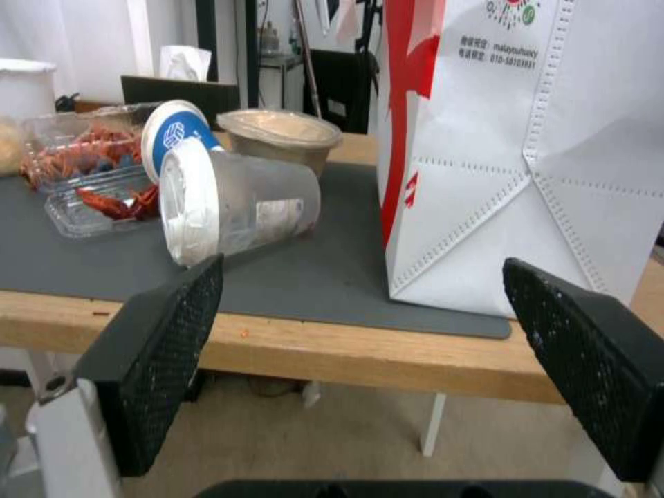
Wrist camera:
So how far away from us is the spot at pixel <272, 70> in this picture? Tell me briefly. About 183.1cm from the camera.
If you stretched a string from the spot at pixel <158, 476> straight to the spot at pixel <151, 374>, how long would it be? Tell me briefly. I get 112.2cm.
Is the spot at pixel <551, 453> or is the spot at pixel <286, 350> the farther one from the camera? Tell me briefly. The spot at pixel <551, 453> is the more distant one.
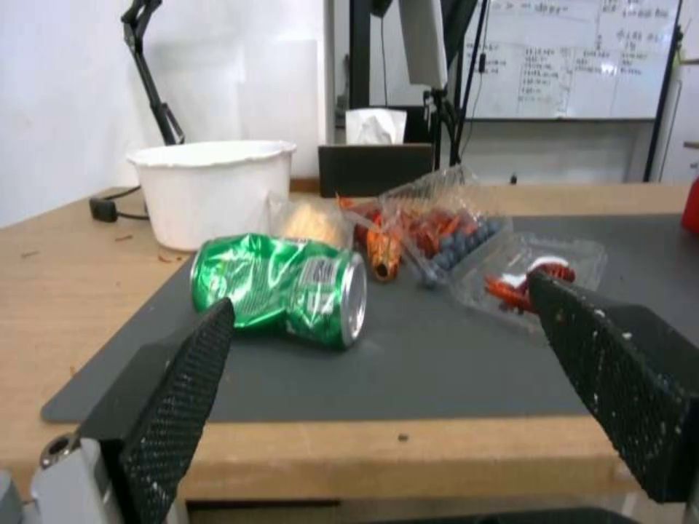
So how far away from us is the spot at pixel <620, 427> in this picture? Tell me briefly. About 8.0cm from the camera.
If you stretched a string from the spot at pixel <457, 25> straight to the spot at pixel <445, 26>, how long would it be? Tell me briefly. I get 4.1cm.
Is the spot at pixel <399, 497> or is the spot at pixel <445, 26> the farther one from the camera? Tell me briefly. The spot at pixel <445, 26> is the more distant one.
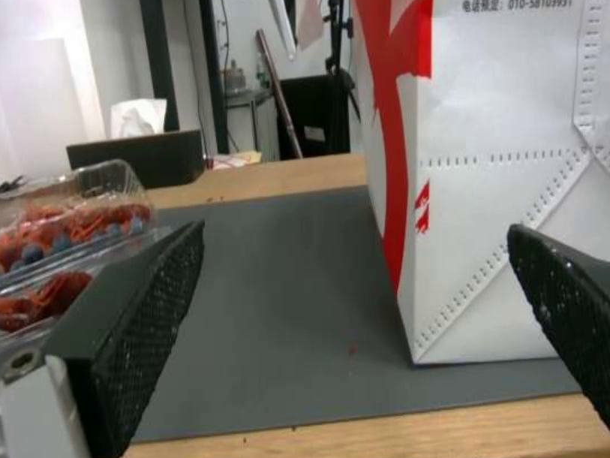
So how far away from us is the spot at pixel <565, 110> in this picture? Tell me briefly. About 17.5cm from the camera.
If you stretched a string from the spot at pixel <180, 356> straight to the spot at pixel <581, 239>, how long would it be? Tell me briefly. I get 26.8cm.
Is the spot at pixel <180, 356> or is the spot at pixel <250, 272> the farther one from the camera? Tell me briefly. The spot at pixel <250, 272> is the more distant one.
